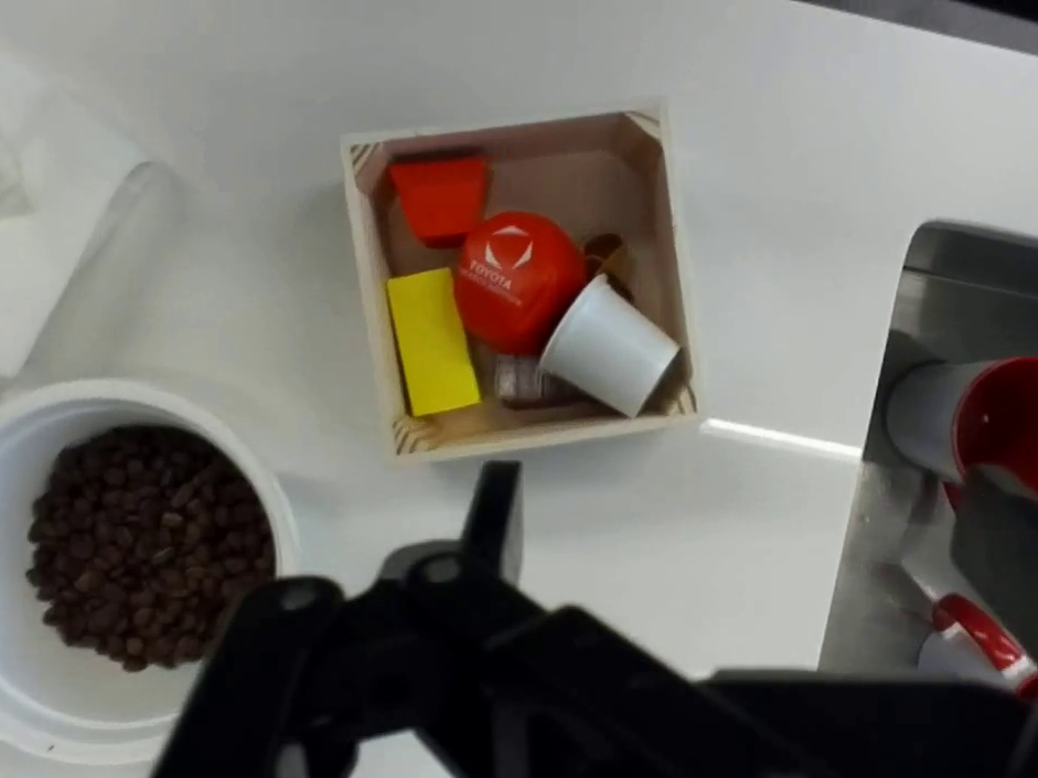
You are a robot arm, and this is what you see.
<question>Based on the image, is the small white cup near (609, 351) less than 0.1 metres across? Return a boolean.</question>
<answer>True</answer>
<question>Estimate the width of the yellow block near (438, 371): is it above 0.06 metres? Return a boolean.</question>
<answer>False</answer>
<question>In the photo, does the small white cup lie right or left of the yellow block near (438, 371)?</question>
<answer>Right.</answer>
